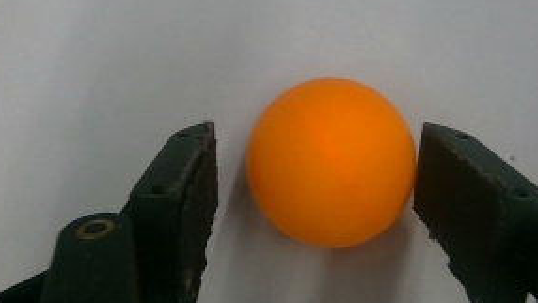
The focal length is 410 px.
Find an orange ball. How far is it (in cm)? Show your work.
Pixel: (330, 155)
Endpoints: (331, 78), (331, 245)
Span in the image = 245 − 78 = 167 px
Physical span ≈ 3.8 cm
Depth = focal length × physical span ÷ span in the image = 410 × 3.8 ÷ 167 = 9.3 cm
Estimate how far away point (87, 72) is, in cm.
13.6
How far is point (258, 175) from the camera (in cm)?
9.4
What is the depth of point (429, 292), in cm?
11.0
